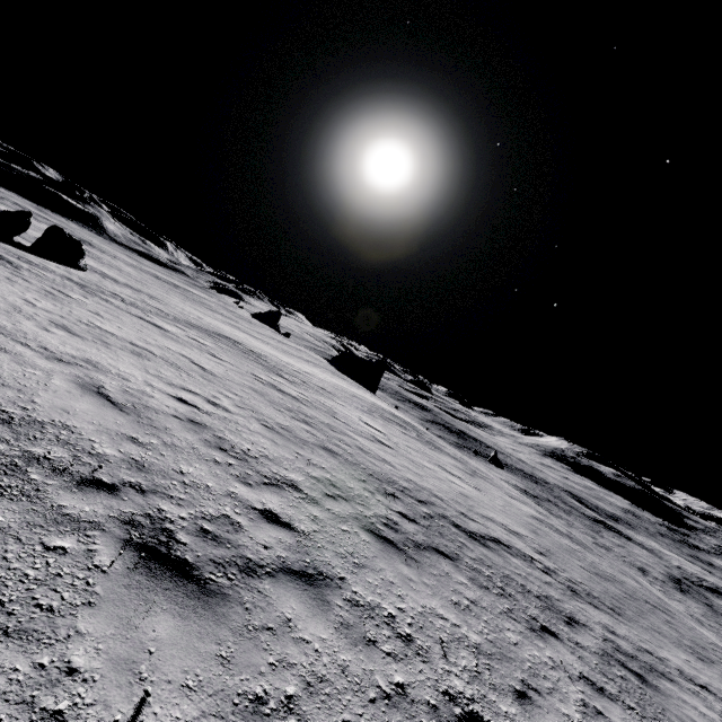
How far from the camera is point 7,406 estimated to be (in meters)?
4.71

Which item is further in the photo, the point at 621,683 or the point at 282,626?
the point at 621,683

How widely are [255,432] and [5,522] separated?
17.9ft

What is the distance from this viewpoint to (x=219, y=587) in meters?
3.68

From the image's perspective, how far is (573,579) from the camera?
11.6 metres

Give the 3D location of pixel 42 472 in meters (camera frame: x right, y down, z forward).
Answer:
(-3.48, 1.21, 3.94)

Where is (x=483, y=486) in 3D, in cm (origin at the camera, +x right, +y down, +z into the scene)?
(703, 722, 2073)

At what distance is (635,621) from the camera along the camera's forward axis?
11.0 meters

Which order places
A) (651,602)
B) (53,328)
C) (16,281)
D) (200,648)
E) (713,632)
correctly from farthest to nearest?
1. (713,632)
2. (651,602)
3. (16,281)
4. (53,328)
5. (200,648)

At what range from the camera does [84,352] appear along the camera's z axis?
802 cm

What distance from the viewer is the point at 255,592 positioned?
12.7 ft

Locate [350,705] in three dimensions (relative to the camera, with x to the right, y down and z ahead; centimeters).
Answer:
(-9, 304, 319)

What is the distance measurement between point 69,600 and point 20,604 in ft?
0.96

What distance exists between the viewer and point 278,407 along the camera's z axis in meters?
12.3

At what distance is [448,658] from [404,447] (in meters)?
14.1

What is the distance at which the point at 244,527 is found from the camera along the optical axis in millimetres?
4852

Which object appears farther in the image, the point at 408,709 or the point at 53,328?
the point at 53,328

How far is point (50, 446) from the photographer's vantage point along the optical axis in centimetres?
441

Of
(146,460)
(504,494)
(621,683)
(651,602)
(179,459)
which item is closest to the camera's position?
(146,460)

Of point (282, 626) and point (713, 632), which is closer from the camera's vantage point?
point (282, 626)

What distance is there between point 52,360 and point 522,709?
9.14m

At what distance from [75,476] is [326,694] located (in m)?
3.51

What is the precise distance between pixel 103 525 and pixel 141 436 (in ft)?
7.49
